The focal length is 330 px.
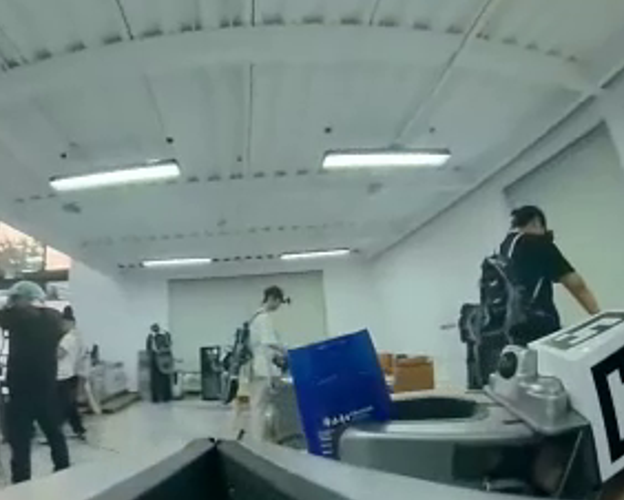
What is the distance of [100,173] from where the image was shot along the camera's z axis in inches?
94.84

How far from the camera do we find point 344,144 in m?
3.434

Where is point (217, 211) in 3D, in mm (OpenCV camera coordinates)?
(-1239, -537, 4367)

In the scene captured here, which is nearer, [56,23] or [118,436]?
[56,23]

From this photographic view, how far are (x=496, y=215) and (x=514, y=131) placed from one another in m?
1.105

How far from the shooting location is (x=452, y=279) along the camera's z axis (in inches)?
192.88

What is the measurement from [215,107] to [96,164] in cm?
144.0

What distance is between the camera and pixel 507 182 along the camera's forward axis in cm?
408.1

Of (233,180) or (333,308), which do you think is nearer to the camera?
(233,180)

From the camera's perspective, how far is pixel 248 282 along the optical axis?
5348 mm

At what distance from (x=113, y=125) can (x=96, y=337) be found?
157.34 inches

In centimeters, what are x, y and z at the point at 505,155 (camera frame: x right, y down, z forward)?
(223.7, -107.0, 377.5)

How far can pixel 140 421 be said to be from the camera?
12.741 feet

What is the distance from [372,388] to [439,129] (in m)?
3.634

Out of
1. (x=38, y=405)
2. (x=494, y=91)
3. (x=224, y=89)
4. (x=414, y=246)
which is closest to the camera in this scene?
(x=38, y=405)

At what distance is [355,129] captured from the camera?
3.184m

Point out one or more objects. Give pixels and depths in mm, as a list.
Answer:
- blue box (339,388): 197 mm

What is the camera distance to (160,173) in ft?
8.568
